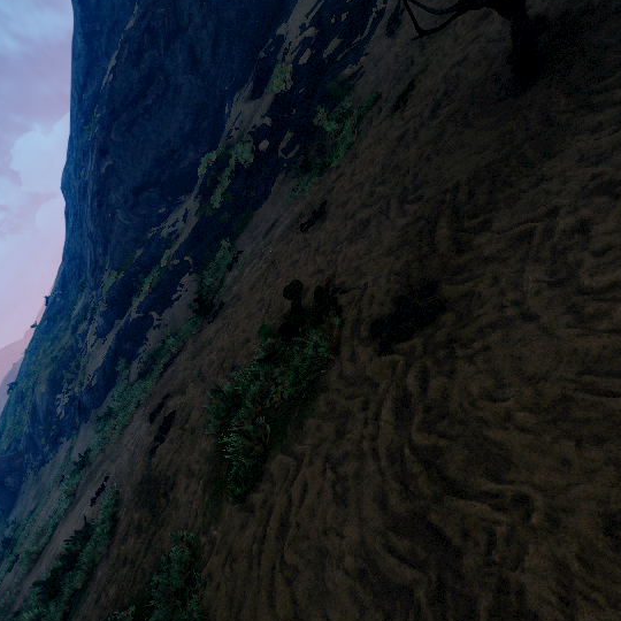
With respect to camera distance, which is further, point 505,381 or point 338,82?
point 338,82

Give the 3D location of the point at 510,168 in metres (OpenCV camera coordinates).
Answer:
(1.78, -1.26, 3.26)

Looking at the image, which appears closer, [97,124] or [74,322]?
[97,124]

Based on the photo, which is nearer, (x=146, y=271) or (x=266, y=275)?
(x=266, y=275)

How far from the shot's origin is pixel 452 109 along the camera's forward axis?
501cm

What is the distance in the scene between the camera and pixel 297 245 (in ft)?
24.6

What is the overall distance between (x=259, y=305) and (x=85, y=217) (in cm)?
2878

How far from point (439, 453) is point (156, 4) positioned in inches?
1010

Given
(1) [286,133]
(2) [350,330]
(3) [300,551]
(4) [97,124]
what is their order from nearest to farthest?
(3) [300,551], (2) [350,330], (1) [286,133], (4) [97,124]

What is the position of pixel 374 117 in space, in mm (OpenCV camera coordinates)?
(1413, -4247, 8156)

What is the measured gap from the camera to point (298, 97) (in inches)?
484

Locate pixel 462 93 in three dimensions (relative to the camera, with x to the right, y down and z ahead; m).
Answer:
(2.11, -2.99, 5.08)

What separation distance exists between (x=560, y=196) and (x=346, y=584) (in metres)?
2.97

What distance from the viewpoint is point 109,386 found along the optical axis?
1808 cm

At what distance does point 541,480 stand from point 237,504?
9.91 ft

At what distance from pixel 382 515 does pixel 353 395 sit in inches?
43.1

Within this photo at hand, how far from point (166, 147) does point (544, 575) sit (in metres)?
23.2

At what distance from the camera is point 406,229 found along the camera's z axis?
4219 millimetres

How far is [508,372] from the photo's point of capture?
2.18 meters

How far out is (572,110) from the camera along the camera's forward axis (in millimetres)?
3038

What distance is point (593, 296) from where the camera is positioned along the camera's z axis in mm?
2012

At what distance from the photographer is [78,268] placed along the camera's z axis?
109 ft

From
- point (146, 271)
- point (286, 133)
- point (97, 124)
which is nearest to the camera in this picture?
point (286, 133)
